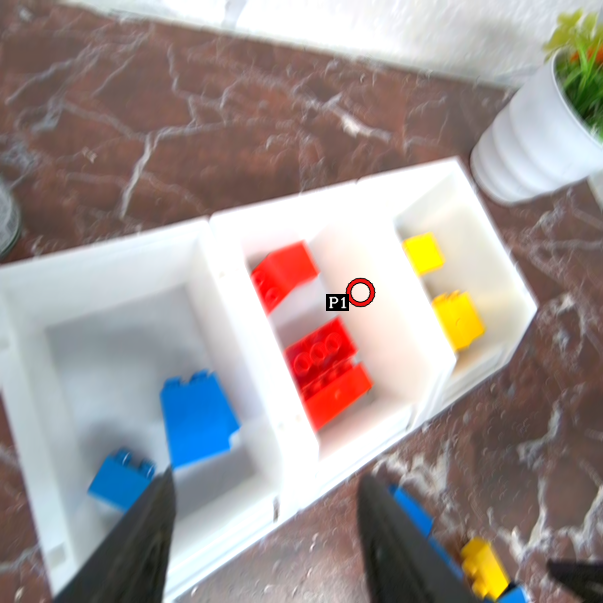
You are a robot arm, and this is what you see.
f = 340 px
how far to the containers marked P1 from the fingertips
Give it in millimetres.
205
